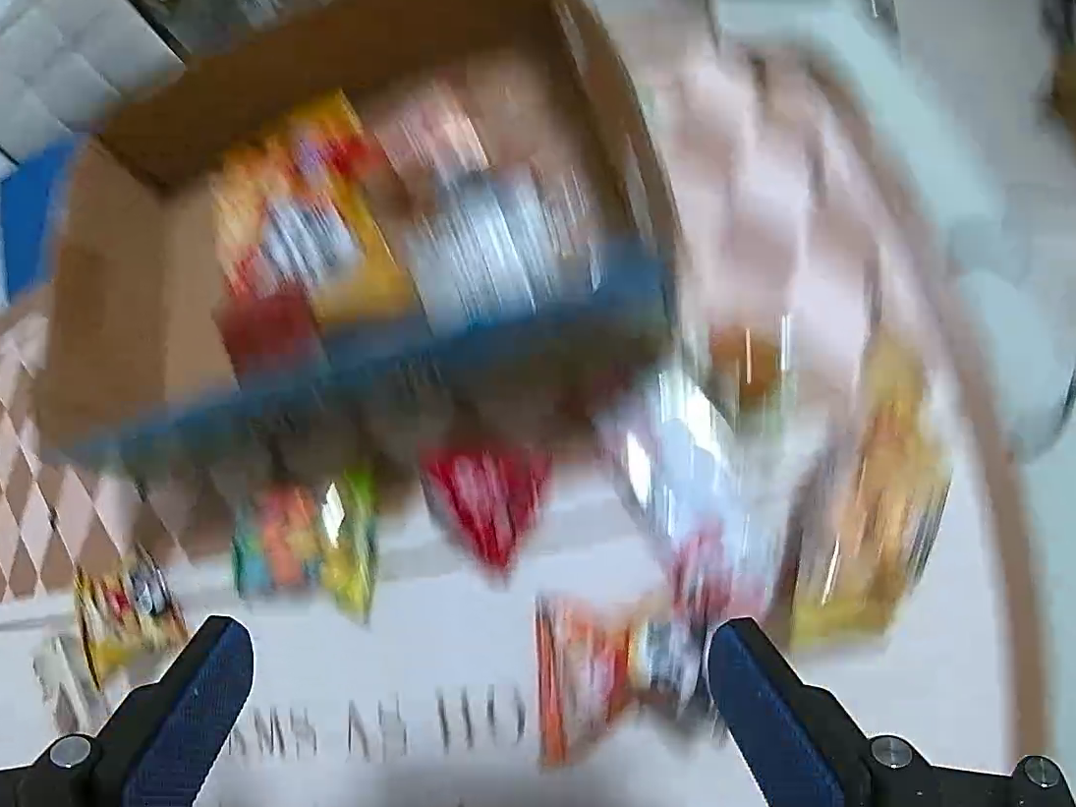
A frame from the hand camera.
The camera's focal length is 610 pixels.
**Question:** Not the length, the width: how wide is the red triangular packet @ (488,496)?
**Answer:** about 2.3 inches

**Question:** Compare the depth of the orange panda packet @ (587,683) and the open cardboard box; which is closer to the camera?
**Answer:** the orange panda packet

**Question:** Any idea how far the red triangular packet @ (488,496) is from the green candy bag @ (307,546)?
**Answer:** about 3.9 inches

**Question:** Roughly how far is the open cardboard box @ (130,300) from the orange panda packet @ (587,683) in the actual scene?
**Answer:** about 14.3 inches

